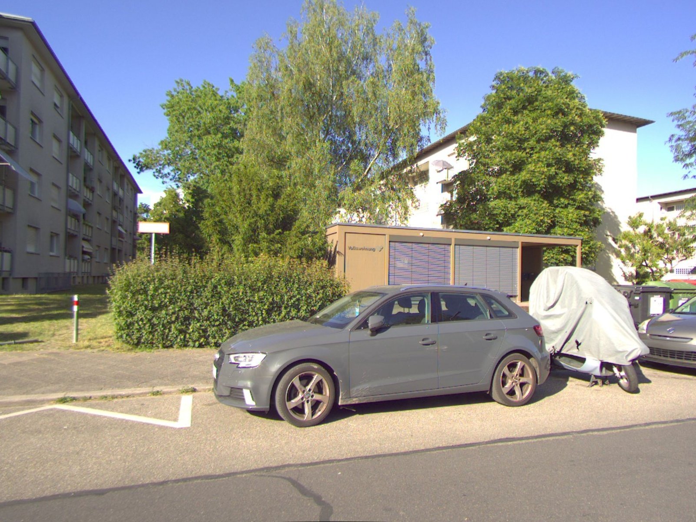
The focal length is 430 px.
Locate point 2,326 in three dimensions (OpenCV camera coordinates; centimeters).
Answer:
(-767, 139, 928)

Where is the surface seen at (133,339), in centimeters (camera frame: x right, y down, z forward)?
(-420, 148, 825)

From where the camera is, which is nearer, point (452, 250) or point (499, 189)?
point (452, 250)

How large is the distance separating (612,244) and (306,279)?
1160 inches

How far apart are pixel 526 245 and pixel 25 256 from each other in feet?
79.7

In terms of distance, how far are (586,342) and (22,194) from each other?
23.4 meters

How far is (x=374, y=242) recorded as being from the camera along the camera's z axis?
1546cm

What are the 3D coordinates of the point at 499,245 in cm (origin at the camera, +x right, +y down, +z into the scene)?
(603, -57, 1730)

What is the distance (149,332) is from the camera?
814cm

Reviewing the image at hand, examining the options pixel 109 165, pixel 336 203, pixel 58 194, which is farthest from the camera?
pixel 109 165

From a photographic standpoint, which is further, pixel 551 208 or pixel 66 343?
pixel 551 208

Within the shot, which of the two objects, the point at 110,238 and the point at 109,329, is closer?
the point at 109,329

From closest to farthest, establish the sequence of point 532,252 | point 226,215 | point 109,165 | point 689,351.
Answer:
1. point 689,351
2. point 226,215
3. point 532,252
4. point 109,165

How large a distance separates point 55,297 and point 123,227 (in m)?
38.5

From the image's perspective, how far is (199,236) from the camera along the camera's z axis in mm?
15530

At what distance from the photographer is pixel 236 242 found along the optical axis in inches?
543

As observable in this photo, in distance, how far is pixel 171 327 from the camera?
8225 millimetres

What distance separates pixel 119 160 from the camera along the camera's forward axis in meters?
42.4

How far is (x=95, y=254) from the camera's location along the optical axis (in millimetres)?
35733

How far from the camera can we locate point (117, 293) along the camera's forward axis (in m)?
7.91

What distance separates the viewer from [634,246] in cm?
2989

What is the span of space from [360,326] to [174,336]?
517 centimetres

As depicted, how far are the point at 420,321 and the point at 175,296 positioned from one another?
5340 millimetres
